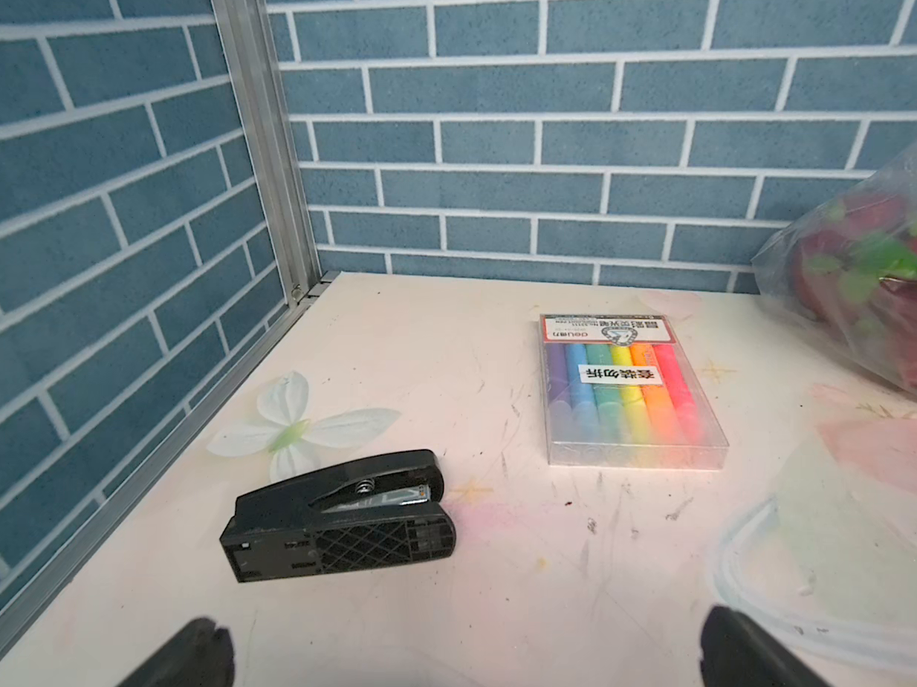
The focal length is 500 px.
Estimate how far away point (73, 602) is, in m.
0.23
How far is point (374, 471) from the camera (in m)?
0.25
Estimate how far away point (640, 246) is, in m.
0.47
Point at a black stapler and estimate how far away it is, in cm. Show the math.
Location: (359, 515)
Edge pixels: (222, 534), (439, 502)
Size in pixels = √((439 − 222)² + (534 − 502)²) = 219 px
True size ≈ 9.8 cm
Depth = focal length × true size ÷ size in pixels = 500 × 9.8 ÷ 219 = 22.4 cm
